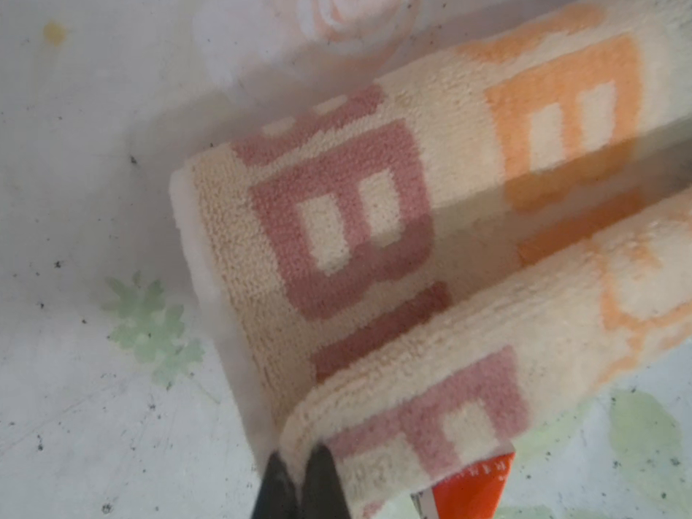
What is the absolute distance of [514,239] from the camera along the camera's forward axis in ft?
0.439

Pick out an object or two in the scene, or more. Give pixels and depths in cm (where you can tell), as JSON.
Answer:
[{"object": "towel", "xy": [527, 171], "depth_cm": 13.1}, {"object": "orange tag", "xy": [466, 487]}]

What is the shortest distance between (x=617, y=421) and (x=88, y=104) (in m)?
0.199

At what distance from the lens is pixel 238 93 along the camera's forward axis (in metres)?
0.138

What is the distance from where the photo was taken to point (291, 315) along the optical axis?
11.7cm

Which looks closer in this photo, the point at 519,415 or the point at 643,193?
the point at 519,415

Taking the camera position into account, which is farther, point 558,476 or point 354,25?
point 558,476

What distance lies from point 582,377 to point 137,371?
4.68 inches

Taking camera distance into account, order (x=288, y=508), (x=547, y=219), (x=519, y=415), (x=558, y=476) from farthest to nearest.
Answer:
(x=558, y=476)
(x=547, y=219)
(x=519, y=415)
(x=288, y=508)

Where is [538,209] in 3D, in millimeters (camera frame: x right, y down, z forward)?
(50, -13, 135)

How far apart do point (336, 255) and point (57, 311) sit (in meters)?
0.085

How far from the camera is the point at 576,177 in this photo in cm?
13.6

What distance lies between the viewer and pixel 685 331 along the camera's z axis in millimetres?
127

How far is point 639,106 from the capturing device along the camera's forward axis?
0.136 m

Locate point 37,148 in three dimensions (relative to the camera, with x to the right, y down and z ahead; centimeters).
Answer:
(-8.7, -2.9, 12.9)

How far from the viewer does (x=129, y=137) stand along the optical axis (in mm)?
134

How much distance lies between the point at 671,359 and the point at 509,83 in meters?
0.122

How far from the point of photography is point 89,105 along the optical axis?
0.426 feet
